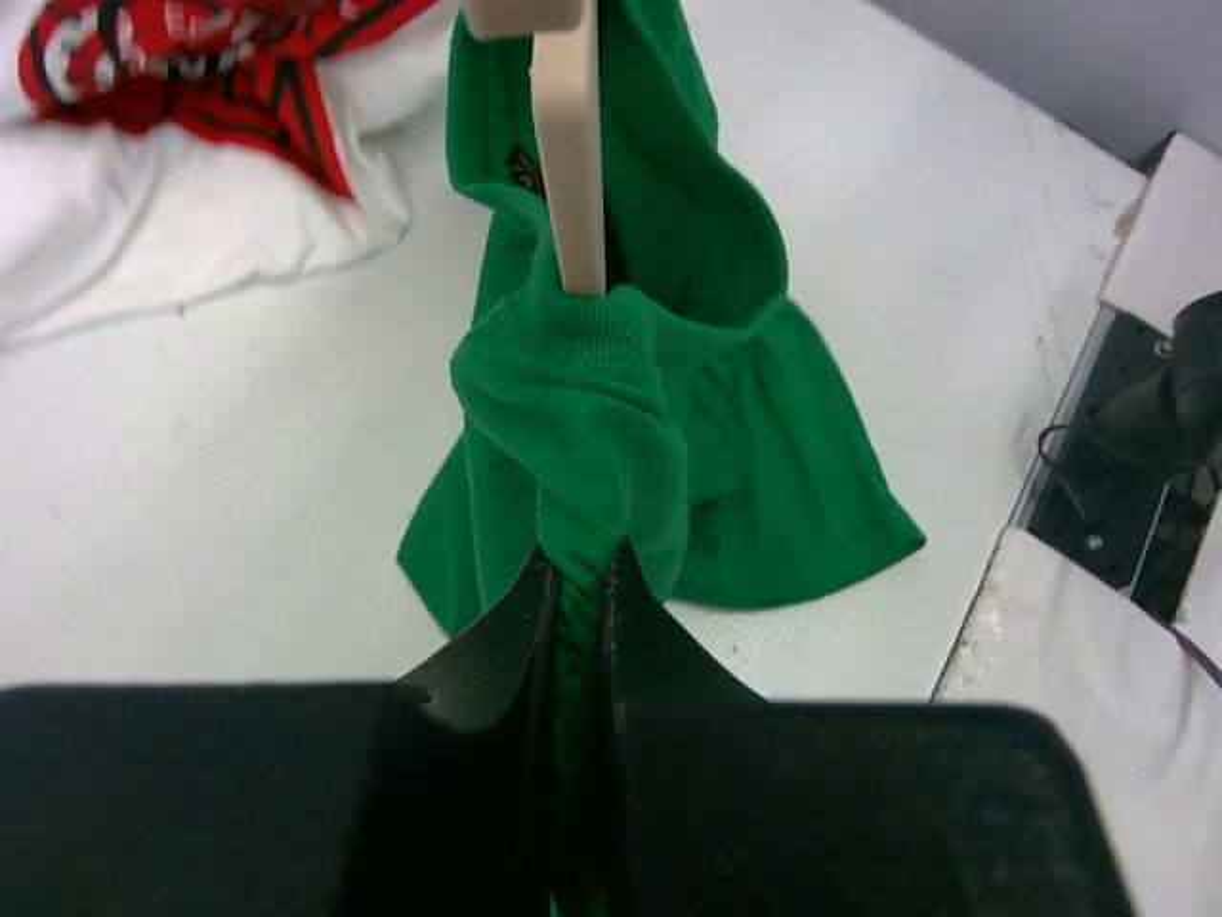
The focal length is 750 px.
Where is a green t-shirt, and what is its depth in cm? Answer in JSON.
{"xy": [753, 488], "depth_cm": 45.1}
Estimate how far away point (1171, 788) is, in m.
0.434
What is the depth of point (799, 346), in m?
0.485
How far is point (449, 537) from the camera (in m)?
0.411
